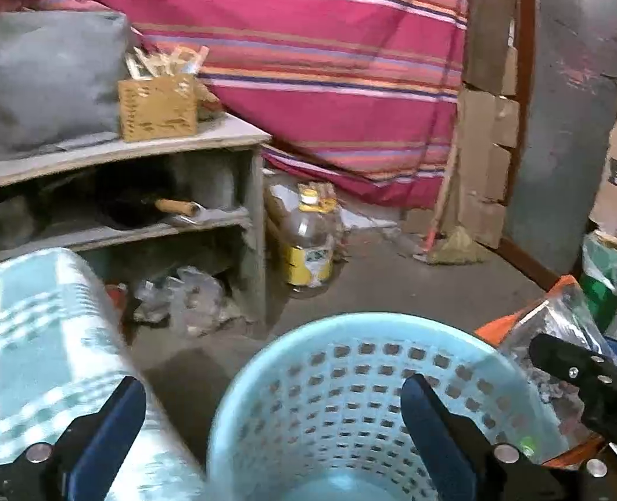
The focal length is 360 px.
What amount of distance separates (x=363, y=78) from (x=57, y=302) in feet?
3.677

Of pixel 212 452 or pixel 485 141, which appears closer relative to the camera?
pixel 212 452

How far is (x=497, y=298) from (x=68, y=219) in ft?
4.664

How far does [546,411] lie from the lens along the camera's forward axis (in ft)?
0.671

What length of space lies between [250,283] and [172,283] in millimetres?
200

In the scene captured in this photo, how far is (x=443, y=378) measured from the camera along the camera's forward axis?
0.289 metres

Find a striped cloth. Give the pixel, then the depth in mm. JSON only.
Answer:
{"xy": [272, 32], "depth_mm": 911}

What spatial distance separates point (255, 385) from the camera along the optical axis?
0.218 metres

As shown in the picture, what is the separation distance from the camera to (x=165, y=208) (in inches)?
25.44

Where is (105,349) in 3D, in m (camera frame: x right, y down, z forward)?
(-0.166, 0.079, 0.253)

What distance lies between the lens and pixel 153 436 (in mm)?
191

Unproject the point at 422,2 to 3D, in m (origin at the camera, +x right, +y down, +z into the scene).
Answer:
(0.443, -0.925, 1.046)

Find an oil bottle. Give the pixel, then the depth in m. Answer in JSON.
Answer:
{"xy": [309, 247], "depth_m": 1.079}

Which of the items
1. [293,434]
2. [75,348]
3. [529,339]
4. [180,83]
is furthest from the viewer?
[180,83]

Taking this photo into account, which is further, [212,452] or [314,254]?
[314,254]

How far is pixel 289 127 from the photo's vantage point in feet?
3.550

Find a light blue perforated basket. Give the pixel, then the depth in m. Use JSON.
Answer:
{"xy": [318, 381], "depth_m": 0.289}

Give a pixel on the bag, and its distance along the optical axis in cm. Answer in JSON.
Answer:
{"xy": [545, 323], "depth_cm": 16.2}

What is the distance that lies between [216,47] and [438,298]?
1070 millimetres

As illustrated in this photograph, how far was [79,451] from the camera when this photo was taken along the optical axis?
2.37 inches

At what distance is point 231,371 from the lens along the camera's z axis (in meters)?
0.859
